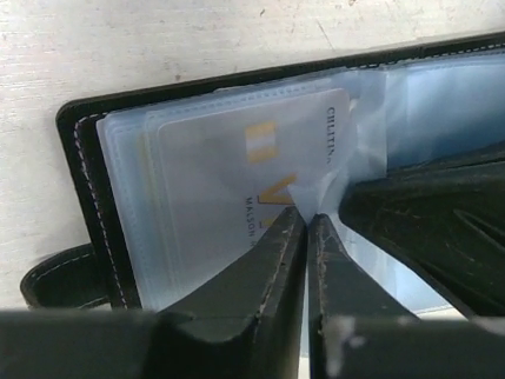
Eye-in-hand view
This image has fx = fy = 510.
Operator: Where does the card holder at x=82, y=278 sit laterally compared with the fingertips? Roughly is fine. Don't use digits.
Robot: left by six centimetres
